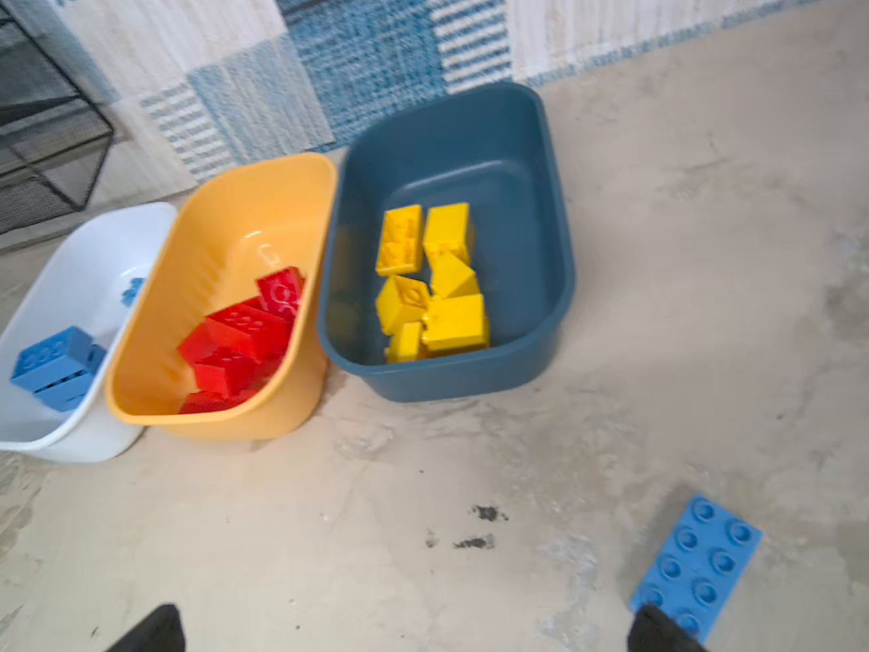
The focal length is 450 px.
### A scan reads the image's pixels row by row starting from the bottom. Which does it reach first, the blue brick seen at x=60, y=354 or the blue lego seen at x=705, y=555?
the blue lego

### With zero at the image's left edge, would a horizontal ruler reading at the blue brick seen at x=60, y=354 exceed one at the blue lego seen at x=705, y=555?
no

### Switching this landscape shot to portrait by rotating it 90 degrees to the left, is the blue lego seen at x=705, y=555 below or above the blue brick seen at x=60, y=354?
above

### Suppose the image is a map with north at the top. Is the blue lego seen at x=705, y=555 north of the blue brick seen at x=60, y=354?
no

